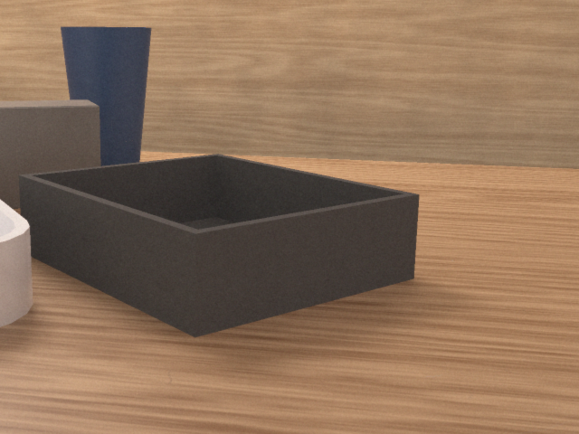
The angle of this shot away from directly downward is 77 deg.
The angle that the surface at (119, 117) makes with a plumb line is 6 deg.
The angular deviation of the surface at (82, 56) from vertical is 6 deg.
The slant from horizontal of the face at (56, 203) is 90 deg.
